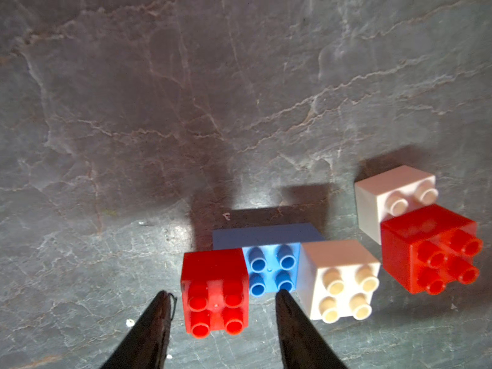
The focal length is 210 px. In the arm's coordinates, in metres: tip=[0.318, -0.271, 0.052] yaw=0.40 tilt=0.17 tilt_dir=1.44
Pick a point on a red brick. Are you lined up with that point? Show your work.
Red brick: pixel (215, 291)
Where the gripper would land: (223, 301)
Offset right in the image ≈ -0.003 m
Offset up in the image ≈ 0.005 m
Image right, in the arm's axes = (cos(yaw), sin(yaw)) = (cos(0.40), sin(0.40)) = (0.921, 0.389)
Image up, in the arm's axes = (-sin(yaw), cos(yaw)) = (-0.389, 0.921)
Move = offset right · image right + offset up · image up = -0.003 · (0.921, 0.389) + 0.005 · (-0.389, 0.921) = (-0.005, 0.003) m
Goal = tip + move = (0.318, -0.271) + (-0.005, 0.003) = (0.313, -0.268) m
Distance to move = √((-0.005)² + 0.003²) = 0.006 m
Lined up (within 0.02 m)? 0.006 < 0.02, so yes
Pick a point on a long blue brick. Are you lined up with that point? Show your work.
Long blue brick: pixel (268, 238)
Where the gripper would land: (223, 301)
Offset right in the image ≈ 0.029 m
Offset up in the image ≈ 0.012 m
Image right, in the arm's axes = (cos(yaw), sin(yaw)) = (cos(0.40), sin(0.40)) = (0.921, 0.389)
Image up, in the arm's axes = (-sin(yaw), cos(yaw)) = (-0.389, 0.921)
Move = offset right · image right + offset up · image up = 0.029 · (0.921, 0.389) + 0.012 · (-0.389, 0.921) = (0.022, 0.022) m
Goal = tip + move = (0.318, -0.271) + (0.022, 0.022) = (0.340, -0.249) m
Distance to move = √(0.022² + 0.022²) = 0.031 m
Lined up (within 0.02 m)? 0.031 ≥ 0.02, so no
